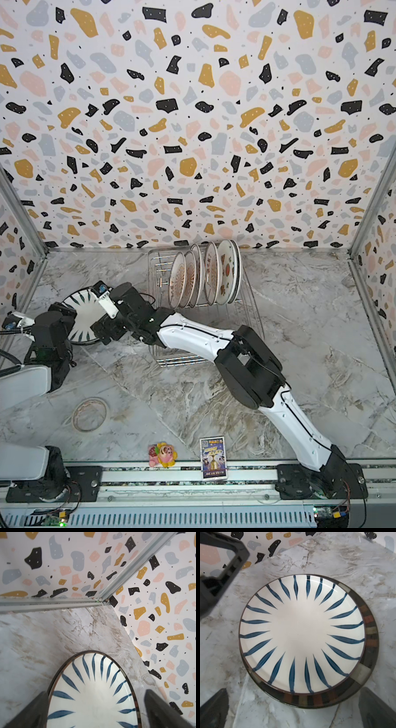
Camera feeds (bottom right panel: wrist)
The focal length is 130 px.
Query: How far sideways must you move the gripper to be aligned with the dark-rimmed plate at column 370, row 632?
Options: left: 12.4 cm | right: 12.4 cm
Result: right: 12.4 cm
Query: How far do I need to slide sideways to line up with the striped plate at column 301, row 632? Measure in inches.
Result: Right: 0.6 in
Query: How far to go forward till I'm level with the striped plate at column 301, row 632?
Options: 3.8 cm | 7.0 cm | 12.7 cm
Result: 12.7 cm
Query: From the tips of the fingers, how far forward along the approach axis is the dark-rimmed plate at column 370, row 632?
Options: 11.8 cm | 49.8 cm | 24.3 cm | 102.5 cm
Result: 11.8 cm
